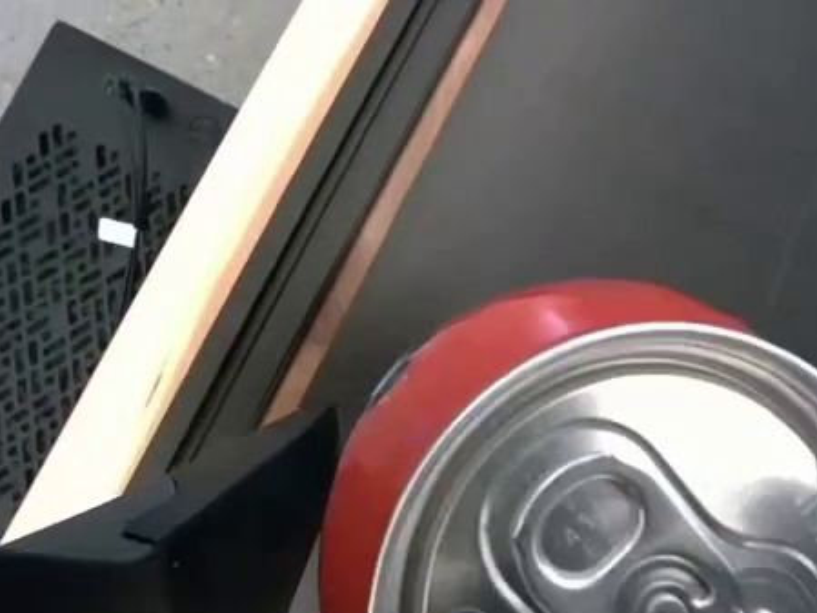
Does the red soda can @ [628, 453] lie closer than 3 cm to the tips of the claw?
Nope
